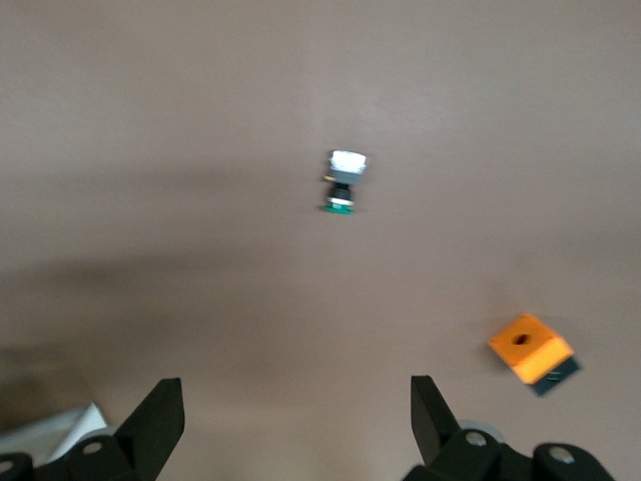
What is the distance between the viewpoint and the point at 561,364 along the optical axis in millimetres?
511

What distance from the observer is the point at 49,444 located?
498mm

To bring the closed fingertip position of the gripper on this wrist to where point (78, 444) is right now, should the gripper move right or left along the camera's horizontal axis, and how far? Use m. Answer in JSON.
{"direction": "left", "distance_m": 0.056}

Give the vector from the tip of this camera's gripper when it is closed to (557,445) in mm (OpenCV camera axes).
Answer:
(72, -7, -63)

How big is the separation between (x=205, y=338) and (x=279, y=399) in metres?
0.15

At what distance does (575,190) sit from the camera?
53.3cm

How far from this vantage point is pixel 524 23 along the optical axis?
1.559 ft

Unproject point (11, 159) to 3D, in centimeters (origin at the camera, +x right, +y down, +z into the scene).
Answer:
(-38.6, -10.2, 47.7)

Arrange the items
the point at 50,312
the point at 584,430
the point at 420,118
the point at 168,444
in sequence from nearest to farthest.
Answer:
the point at 168,444 → the point at 420,118 → the point at 50,312 → the point at 584,430

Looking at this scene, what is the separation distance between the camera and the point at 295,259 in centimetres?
53.2

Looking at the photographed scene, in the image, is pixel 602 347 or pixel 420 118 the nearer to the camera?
pixel 420 118

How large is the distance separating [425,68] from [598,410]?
0.61 m

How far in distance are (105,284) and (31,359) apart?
0.16 m

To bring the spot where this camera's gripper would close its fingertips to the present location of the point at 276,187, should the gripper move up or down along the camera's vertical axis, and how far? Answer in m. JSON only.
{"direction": "up", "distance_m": 0.130}

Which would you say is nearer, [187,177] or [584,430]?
[187,177]

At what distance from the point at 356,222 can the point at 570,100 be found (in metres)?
0.32

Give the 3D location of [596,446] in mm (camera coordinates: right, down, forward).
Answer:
(461, 344, 647)

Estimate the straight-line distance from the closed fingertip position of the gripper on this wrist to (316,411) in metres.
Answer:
0.47

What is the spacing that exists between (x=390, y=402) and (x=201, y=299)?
1.071 ft

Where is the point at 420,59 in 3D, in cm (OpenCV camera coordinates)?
(12.1, -22.7, 47.9)

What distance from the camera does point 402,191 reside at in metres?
0.52

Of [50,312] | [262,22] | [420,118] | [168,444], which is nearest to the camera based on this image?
[168,444]

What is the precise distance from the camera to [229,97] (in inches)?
18.72

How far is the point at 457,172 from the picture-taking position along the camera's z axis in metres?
0.52

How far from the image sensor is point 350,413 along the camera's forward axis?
59.9 centimetres

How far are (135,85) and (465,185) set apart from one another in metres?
0.44

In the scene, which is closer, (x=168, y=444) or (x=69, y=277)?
(x=168, y=444)
